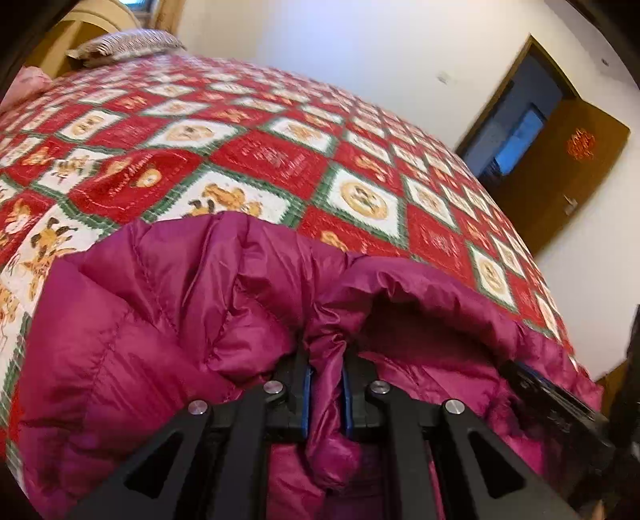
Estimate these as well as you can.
Question: I'd like the distance from the camera to the jacket @ (140, 340).
Answer: about 7.0cm

Question: Please report the distance between the lens and the spot at (174, 267).
Answer: about 8.6cm

Question: What's the spatial distance between the jacket @ (140, 340) and the spot at (224, 83)?
Answer: about 54.9cm

